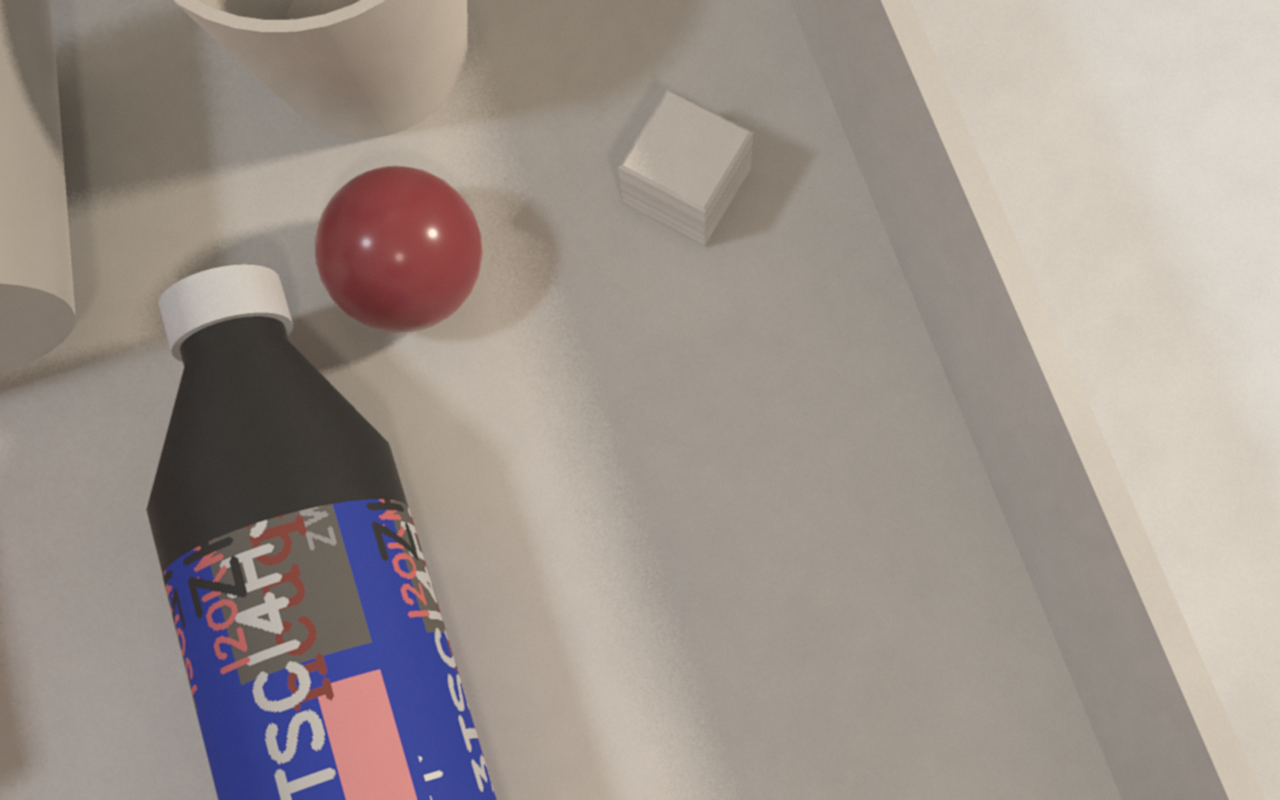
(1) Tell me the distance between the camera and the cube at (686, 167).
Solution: 35.7 cm
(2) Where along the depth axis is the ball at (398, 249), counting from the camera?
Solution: 33.8 cm
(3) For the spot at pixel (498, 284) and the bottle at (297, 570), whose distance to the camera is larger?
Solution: the spot at pixel (498, 284)
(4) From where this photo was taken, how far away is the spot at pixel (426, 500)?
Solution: 36.4 cm
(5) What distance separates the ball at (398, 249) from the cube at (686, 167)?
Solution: 7.7 cm
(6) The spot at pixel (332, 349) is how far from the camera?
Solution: 37.5 cm
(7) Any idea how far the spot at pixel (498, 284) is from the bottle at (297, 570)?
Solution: 10.9 cm
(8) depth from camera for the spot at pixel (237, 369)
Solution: 32.5 cm
